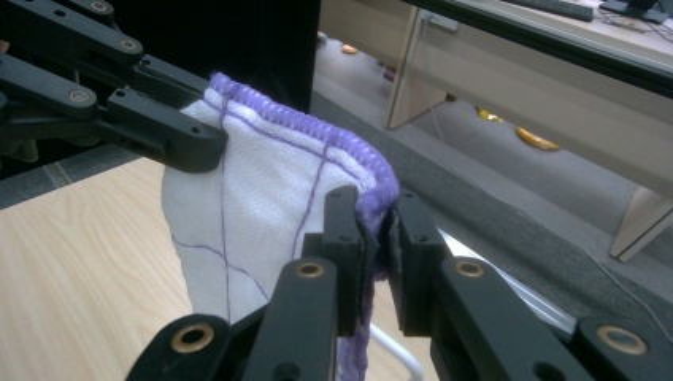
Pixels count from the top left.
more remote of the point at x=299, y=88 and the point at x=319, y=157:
the point at x=299, y=88
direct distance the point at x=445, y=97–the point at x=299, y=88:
100 centimetres
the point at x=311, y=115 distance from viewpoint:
189 centimetres
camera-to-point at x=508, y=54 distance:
131 centimetres
